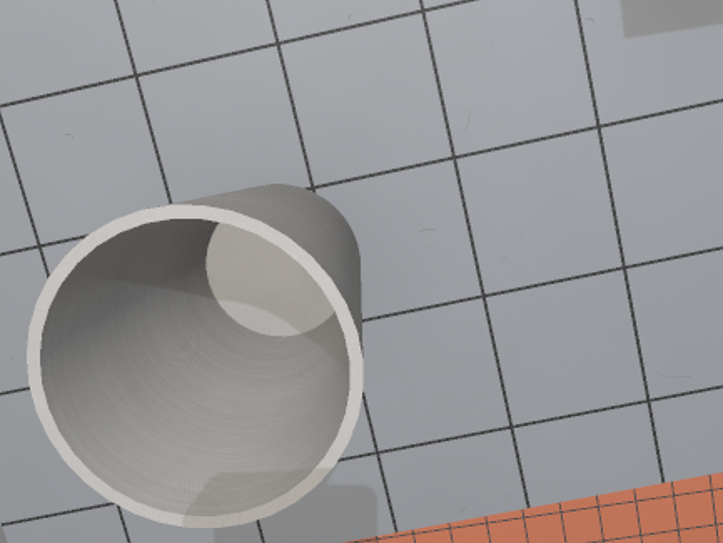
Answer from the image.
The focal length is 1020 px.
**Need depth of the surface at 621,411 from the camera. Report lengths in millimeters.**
336 millimeters

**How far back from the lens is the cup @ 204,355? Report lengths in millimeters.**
309 millimeters

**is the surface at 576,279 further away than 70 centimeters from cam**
no

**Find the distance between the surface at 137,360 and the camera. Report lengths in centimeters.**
27.8 centimeters

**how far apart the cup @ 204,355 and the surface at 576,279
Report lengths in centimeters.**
12.0 centimeters

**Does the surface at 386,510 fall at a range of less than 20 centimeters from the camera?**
no

